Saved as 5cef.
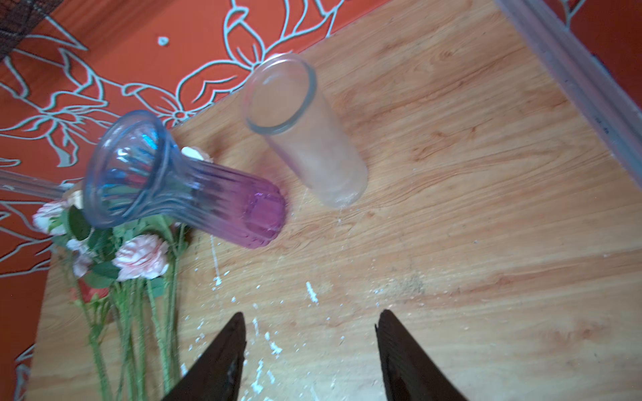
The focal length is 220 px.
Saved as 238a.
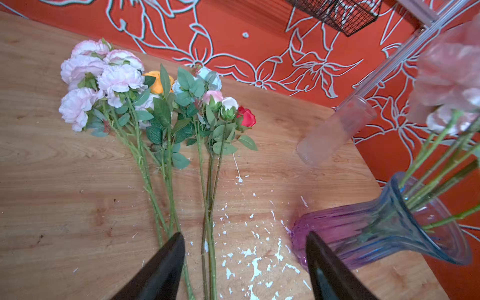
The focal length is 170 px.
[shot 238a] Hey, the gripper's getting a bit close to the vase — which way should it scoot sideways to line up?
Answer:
right
